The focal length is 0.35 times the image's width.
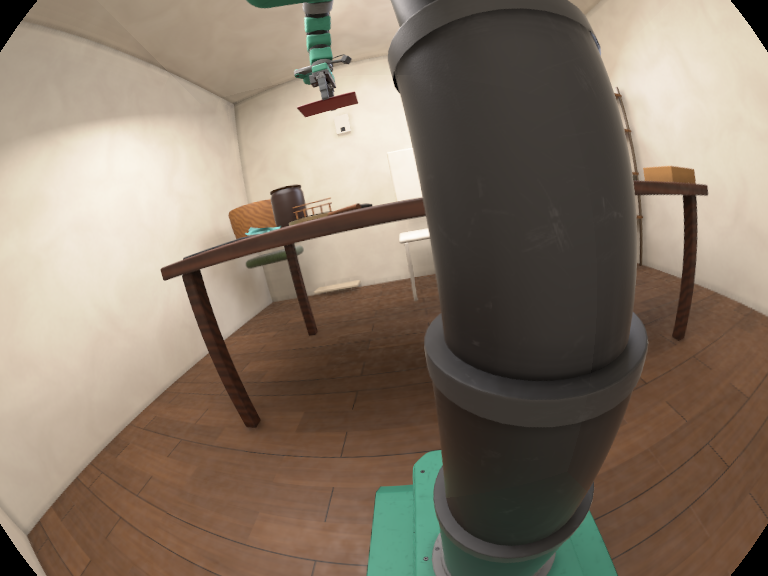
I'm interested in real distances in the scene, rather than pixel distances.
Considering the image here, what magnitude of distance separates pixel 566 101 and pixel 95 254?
6.438 feet

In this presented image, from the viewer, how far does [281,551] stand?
0.438 meters

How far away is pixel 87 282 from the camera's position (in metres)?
0.867

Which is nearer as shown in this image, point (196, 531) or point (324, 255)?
point (196, 531)

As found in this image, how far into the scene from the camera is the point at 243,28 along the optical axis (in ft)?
4.119

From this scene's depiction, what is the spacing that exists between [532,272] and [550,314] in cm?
1.8

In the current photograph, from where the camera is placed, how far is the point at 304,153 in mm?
2646

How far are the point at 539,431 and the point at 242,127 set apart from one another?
11.953 feet

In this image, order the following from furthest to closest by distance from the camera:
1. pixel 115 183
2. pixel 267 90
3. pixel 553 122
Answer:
pixel 267 90 > pixel 115 183 > pixel 553 122

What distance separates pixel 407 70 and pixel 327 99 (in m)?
0.734

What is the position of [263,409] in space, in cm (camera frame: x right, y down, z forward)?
(-56.9, 57.3, 110.7)

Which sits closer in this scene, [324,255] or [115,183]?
[115,183]

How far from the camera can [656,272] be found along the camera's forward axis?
1.515 meters

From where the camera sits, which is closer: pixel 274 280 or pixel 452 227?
pixel 452 227

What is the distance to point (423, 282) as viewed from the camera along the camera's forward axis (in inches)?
105.75

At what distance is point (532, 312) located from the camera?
9.2 cm

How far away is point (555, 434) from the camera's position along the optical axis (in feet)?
0.298

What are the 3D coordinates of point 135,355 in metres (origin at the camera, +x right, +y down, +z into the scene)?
(-1.559, 0.424, 1.160)

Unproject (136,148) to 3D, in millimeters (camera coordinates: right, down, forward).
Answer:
(-1801, -1015, 1196)

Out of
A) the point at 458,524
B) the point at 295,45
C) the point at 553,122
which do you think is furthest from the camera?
the point at 295,45

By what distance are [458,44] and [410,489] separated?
72.7cm

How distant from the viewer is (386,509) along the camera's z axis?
466mm

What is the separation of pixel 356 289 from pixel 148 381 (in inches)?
86.38
